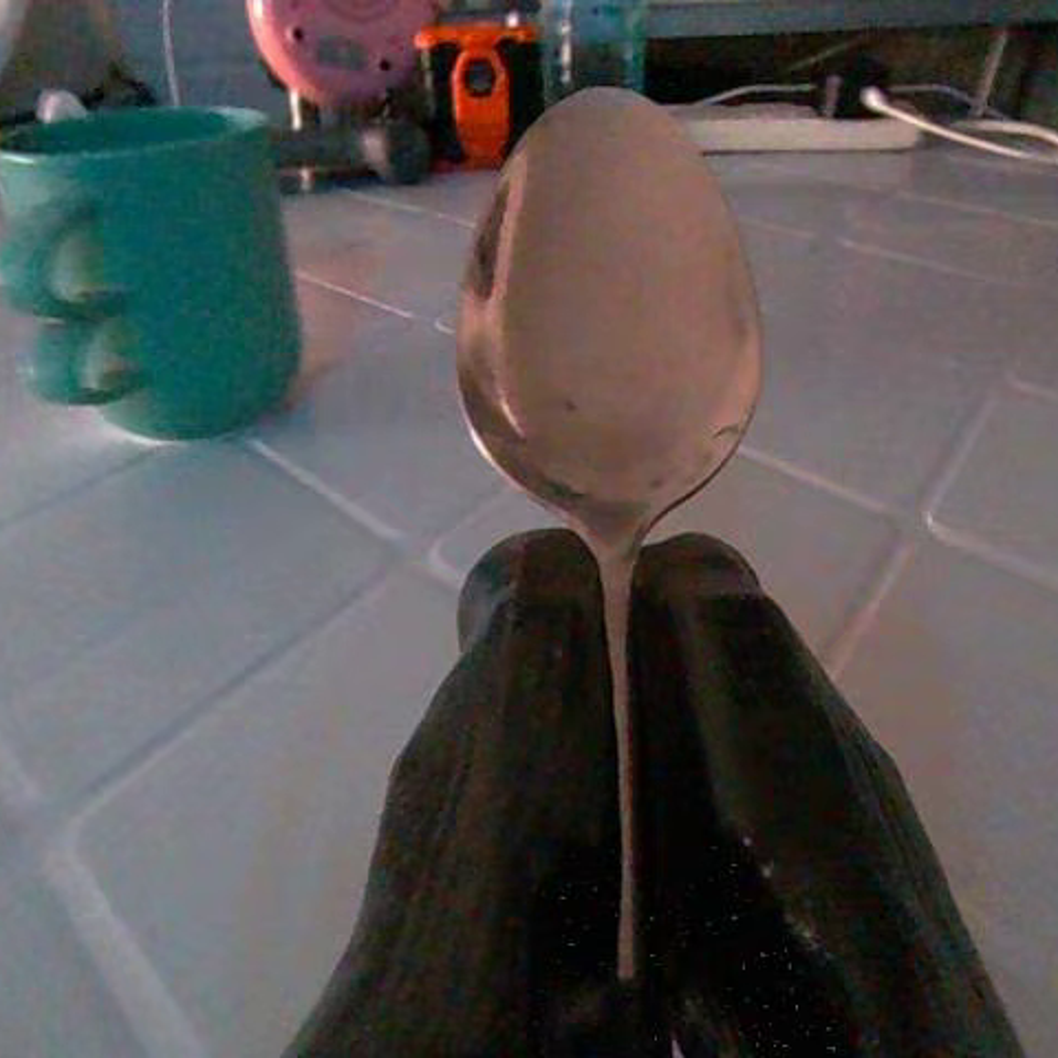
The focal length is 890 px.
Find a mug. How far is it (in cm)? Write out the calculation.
Position in the image: (142, 247)
Opposite edges: (9, 296), (288, 253)
Span in the image = √((288 − 9)² + (296 − 253)²) = 282 px
True span ≈ 7.7 cm
Depth = focal length × true span ÷ span in the image = 890 × 7.7 ÷ 282 = 24.3 cm
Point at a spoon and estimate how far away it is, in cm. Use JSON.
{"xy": [607, 318], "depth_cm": 11.4}
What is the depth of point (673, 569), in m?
0.091
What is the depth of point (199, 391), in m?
0.263
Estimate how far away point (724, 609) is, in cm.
7.8
